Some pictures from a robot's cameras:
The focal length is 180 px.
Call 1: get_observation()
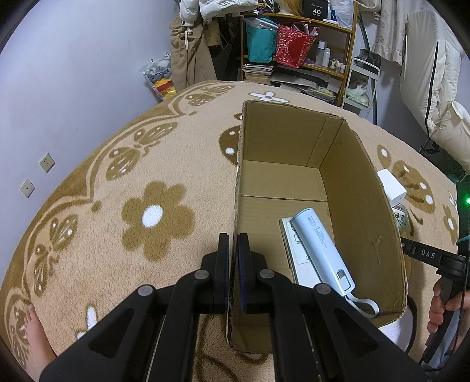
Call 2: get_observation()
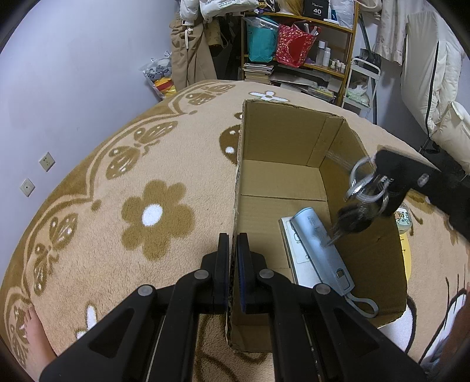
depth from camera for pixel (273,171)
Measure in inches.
Somewhere near 10.7 inches.
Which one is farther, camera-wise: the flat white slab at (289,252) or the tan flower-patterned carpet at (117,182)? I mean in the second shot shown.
The tan flower-patterned carpet.
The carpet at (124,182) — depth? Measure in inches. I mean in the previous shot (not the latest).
The carpet at (124,182) sits about 10.7 inches away.
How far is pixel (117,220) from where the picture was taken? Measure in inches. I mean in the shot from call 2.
Maybe 8.8 inches.
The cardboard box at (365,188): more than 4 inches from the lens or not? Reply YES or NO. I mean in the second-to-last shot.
YES.
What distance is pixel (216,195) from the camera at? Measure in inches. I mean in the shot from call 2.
About 9.7 inches from the camera.
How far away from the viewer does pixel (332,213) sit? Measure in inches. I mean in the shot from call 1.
8.9 inches, roughly.
